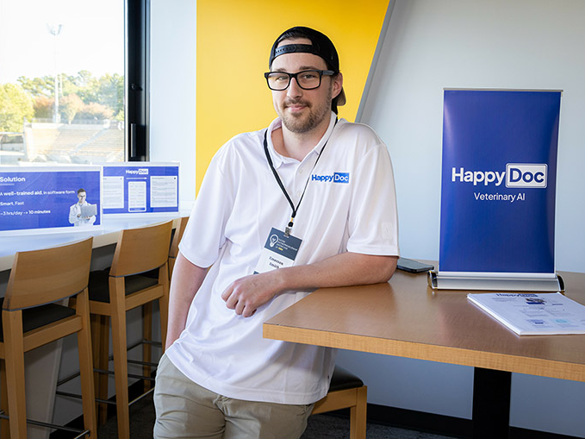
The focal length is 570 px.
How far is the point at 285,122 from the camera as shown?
1.73 metres

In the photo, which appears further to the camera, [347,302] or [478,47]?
[478,47]

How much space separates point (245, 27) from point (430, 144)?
139cm

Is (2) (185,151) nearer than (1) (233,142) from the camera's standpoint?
No

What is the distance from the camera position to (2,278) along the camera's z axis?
2.50 metres

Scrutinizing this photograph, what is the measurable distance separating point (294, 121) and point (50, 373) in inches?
67.5

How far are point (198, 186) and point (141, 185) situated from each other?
1.53 ft

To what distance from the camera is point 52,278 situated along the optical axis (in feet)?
7.14

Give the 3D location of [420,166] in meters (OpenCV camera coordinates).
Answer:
(0.71, -0.29, 3.13)

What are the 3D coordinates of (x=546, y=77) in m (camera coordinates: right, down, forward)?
(1.30, -0.73, 2.90)

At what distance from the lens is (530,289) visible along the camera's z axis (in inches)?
57.8

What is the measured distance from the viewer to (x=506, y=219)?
1476 mm

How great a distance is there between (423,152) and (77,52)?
222 centimetres

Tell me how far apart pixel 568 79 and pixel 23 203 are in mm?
2725

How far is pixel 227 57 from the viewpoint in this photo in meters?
3.63

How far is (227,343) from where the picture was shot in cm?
157

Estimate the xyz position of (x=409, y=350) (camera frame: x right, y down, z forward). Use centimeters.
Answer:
(22, 24, 106)

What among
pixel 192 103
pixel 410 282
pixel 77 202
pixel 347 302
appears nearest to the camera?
pixel 347 302

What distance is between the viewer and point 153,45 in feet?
13.1

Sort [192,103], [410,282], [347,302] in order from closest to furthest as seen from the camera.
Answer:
[347,302] < [410,282] < [192,103]

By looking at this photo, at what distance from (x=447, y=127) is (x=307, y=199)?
0.43 metres

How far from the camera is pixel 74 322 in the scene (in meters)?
2.38

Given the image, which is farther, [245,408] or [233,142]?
[233,142]
